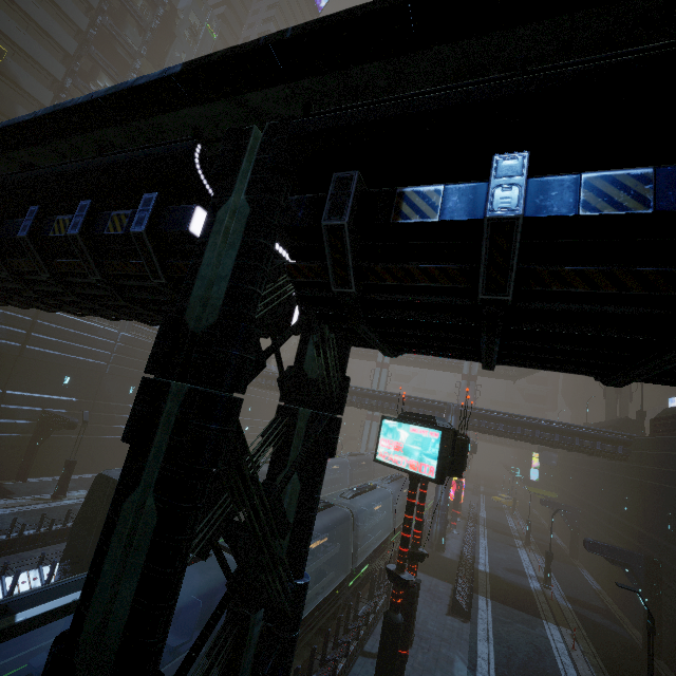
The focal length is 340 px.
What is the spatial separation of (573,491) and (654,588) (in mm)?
22909

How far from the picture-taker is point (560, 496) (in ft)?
145

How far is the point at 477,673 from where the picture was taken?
1406 centimetres

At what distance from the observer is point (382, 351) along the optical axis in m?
4.72

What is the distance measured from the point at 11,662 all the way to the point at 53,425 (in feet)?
74.4

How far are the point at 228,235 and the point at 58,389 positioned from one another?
30.1 meters

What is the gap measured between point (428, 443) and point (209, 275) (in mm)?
8307

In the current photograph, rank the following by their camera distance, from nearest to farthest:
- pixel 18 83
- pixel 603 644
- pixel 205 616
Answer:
pixel 205 616 → pixel 603 644 → pixel 18 83

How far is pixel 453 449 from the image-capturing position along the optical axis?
9.26 meters

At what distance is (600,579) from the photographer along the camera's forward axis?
2848 centimetres

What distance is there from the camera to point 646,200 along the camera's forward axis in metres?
2.19

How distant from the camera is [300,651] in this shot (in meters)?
12.0

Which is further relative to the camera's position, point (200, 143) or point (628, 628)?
point (628, 628)

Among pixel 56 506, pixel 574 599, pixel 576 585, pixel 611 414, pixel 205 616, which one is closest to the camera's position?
pixel 205 616

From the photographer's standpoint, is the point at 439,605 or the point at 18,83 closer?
the point at 439,605

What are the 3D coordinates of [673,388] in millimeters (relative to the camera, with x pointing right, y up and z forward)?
(52679, -7881, 53094)

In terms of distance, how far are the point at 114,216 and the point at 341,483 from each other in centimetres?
3402

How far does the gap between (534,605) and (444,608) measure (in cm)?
761

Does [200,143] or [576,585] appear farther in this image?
[576,585]

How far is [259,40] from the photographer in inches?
117

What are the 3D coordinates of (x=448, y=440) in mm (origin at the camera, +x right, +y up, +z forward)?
(3031, -2828, 9281)

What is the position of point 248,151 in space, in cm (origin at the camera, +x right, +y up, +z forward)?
(-100, 209, 380)

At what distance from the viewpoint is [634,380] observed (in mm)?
3508
